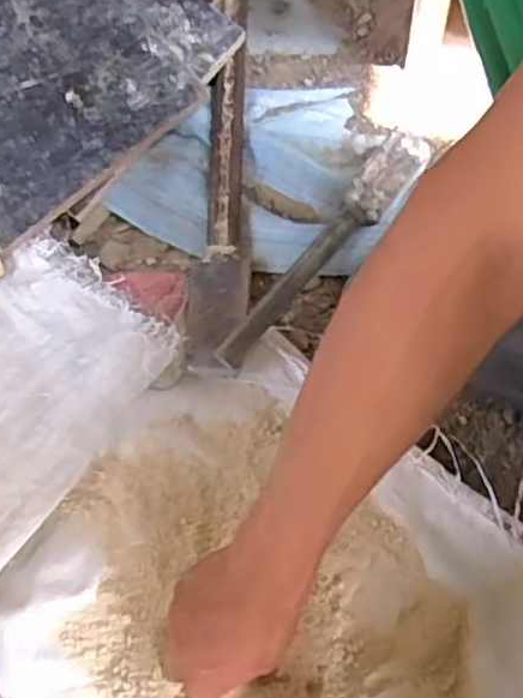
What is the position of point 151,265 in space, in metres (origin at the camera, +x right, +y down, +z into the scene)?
(-0.103, -0.081, 0.705)

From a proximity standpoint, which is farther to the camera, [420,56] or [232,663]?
[420,56]

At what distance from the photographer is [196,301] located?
67.0 centimetres

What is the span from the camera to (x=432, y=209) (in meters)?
0.322

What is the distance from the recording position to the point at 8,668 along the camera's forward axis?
585mm

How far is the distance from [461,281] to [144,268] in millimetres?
432

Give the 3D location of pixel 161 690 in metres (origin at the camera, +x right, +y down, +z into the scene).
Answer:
(-0.072, 0.242, 0.567)

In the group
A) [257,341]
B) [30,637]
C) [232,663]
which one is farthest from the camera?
[257,341]

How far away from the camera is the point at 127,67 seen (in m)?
0.700

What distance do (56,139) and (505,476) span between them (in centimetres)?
49.0

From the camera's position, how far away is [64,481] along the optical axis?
0.630m

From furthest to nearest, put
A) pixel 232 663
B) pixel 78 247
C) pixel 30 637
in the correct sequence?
pixel 78 247
pixel 30 637
pixel 232 663

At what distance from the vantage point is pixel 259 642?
0.461m

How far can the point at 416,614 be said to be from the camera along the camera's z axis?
0.586 metres

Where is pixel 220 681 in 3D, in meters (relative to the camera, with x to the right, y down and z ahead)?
(-0.025, 0.197, 0.473)

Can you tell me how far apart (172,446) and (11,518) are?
0.453ft

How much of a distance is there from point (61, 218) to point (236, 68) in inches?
9.13

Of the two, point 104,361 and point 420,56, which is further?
point 420,56

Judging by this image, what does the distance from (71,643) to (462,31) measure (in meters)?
0.634

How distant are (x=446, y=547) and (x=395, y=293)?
1.064 feet

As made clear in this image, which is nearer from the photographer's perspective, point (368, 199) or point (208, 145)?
point (368, 199)

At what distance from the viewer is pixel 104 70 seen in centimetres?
69.6

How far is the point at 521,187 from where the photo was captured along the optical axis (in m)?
0.296
